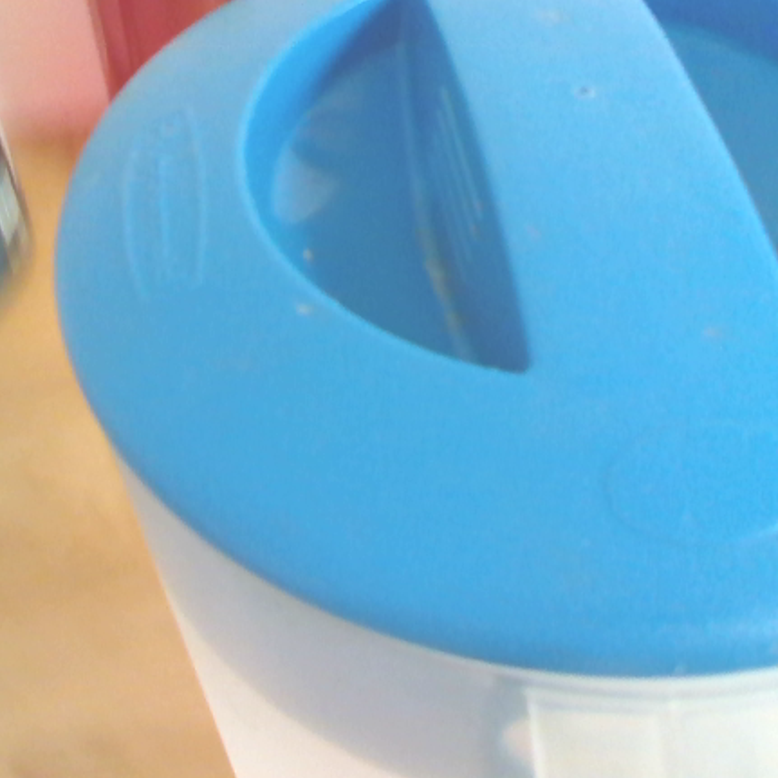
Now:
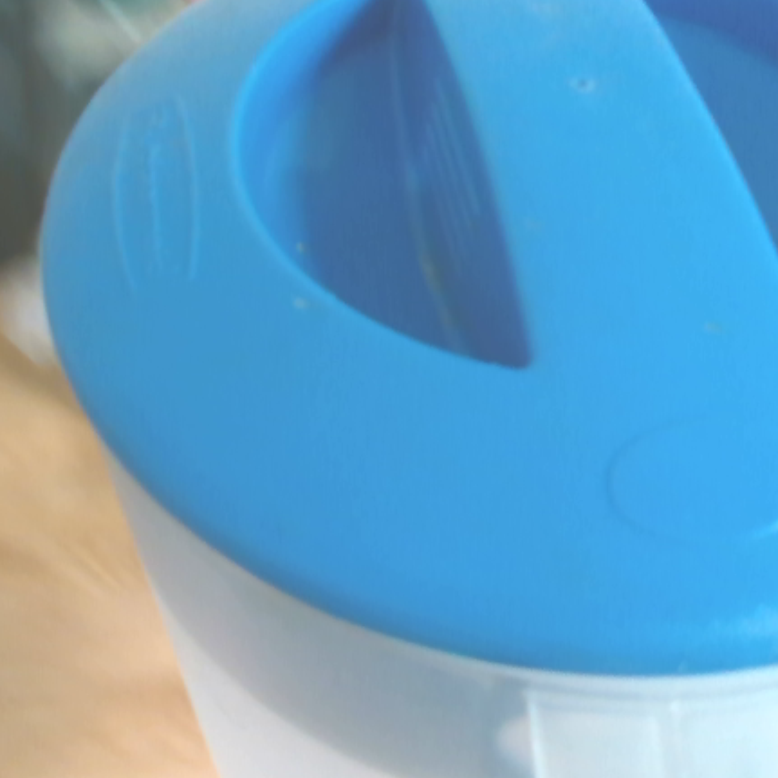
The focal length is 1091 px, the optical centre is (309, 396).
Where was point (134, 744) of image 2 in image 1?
out of view
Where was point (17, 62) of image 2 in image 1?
out of view
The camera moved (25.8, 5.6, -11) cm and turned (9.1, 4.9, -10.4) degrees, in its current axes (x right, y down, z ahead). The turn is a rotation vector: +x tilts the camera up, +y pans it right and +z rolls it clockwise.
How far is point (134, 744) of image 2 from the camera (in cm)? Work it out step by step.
Match in image 1: out of view, so can't triangulate
Estimated depth ≈ 51.5 cm
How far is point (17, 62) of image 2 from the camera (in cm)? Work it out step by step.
Match in image 1: out of view, so can't triangulate
Estimated depth ≈ 57.8 cm
